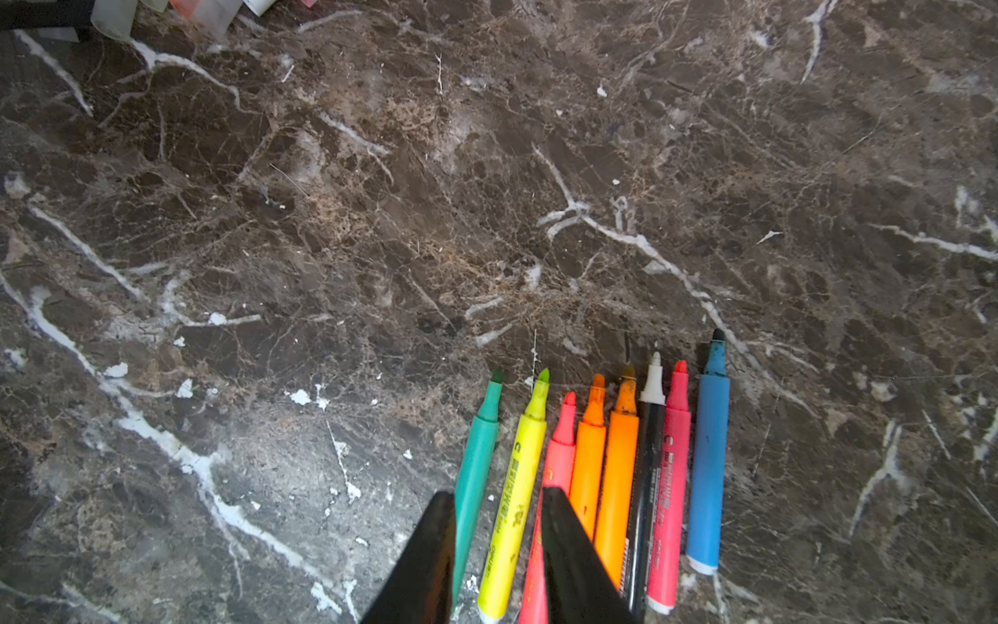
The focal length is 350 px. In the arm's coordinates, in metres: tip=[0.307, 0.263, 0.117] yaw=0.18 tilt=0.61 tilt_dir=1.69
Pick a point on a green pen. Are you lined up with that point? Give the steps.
Green pen: pixel (473, 475)
Going straight down, the gripper lands at: (491, 439)
Error right in the image ≈ -0.009 m
Error up in the image ≈ -0.018 m
Image right, in the arm's axes = (cos(yaw), sin(yaw)) = (cos(0.18), sin(0.18)) = (0.984, 0.179)
Image up, in the arm's axes = (-sin(yaw), cos(yaw)) = (-0.179, 0.984)
Move = error right * image right + error up * image up = -0.009 * (0.984, 0.179) + (-0.018) * (-0.179, 0.984) = (-0.006, -0.019) m
New position = tip + move = (0.307, 0.263) + (-0.006, -0.019) = (0.301, 0.244) m
Length of the move = sqrt((-0.006)^2 + (-0.019)^2) = 0.01992 m
Lined up (within 0.02 m)? 0.01992 < 0.02, so yes
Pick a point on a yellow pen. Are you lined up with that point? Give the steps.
Yellow pen: pixel (524, 460)
Going straight down, the gripper lands at: (491, 439)
Error right in the image ≈ 0.018 m
Error up in the image ≈ -0.010 m
Image right, in the arm's axes = (cos(yaw), sin(yaw)) = (cos(0.18), sin(0.18)) = (0.984, 0.179)
Image up, in the arm's axes = (-sin(yaw), cos(yaw)) = (-0.179, 0.984)
Move = error right * image right + error up * image up = 0.018 * (0.984, 0.179) + (-0.010) * (-0.179, 0.984) = (0.020, -0.007) m
New position = tip + move = (0.307, 0.263) + (0.020, -0.007) = (0.327, 0.256) m
Length of the move = sqrt(0.020^2 + (-0.007)^2) = 0.021 m
Lined up (within 0.02 m)? 0.021 >= 0.02, so no
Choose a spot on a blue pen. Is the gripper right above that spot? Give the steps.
Blue pen: pixel (715, 384)
Going straight down, the gripper lands at: (491, 439)
Error right in the image ≈ 0.126 m
Error up in the image ≈ 0.028 m
Image right, in the arm's axes = (cos(yaw), sin(yaw)) = (cos(0.18), sin(0.18)) = (0.984, 0.179)
Image up, in the arm's axes = (-sin(yaw), cos(yaw)) = (-0.179, 0.984)
Move = error right * image right + error up * image up = 0.126 * (0.984, 0.179) + 0.028 * (-0.179, 0.984) = (0.119, 0.050) m
New position = tip + move = (0.307, 0.263) + (0.119, 0.050) = (0.426, 0.313) m
Length of the move = sqrt(0.119^2 + 0.050^2) = 0.129 m
Lined up (within 0.02 m)? 0.129 >= 0.02, so no
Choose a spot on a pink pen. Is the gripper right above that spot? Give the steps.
Pink pen: pixel (559, 460)
Going straight down, the gripper lands at: (491, 439)
Error right in the image ≈ 0.037 m
Error up in the image ≈ -0.011 m
Image right, in the arm's axes = (cos(yaw), sin(yaw)) = (cos(0.18), sin(0.18)) = (0.984, 0.179)
Image up, in the arm's axes = (-sin(yaw), cos(yaw)) = (-0.179, 0.984)
Move = error right * image right + error up * image up = 0.037 * (0.984, 0.179) + (-0.011) * (-0.179, 0.984) = (0.038, -0.004) m
New position = tip + move = (0.307, 0.263) + (0.038, -0.004) = (0.345, 0.259) m
Length of the move = sqrt(0.038^2 + (-0.004)^2) = 0.038 m
Lined up (within 0.02 m)? 0.038 >= 0.02, so no
